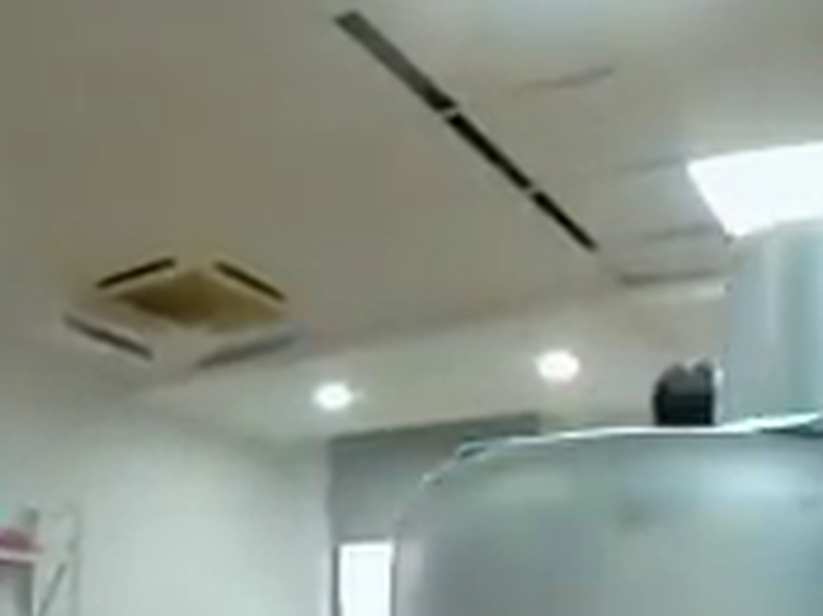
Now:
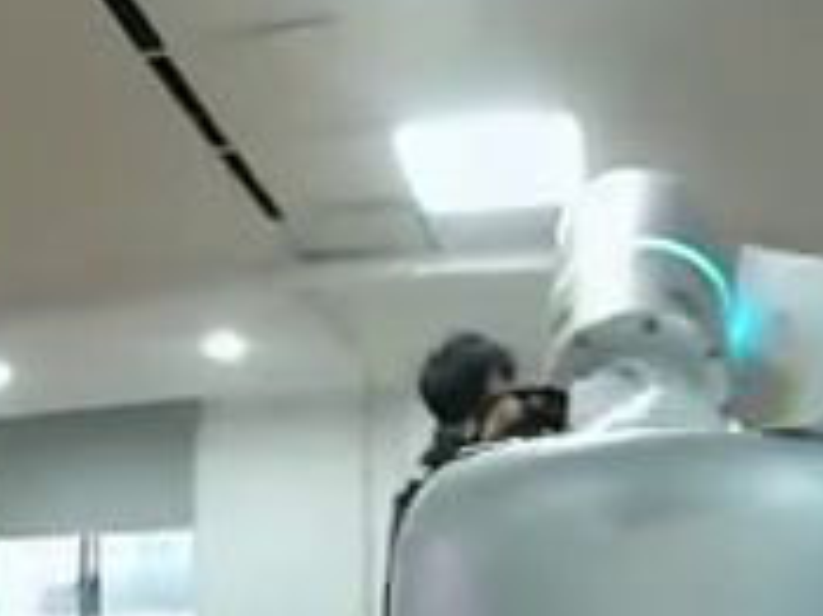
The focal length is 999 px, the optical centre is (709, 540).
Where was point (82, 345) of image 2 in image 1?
[417, 368]
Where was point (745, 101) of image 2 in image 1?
out of view
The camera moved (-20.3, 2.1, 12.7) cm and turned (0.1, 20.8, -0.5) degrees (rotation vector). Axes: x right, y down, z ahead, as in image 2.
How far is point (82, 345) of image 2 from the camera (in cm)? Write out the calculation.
Same point in image 1: (417, 368)
Lens distortion: too large to triangulate
Estimated depth ~ 398.8 cm
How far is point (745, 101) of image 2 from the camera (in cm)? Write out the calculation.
Same point in image 1: out of view, so can't triangulate
Estimated depth ~ 289.7 cm
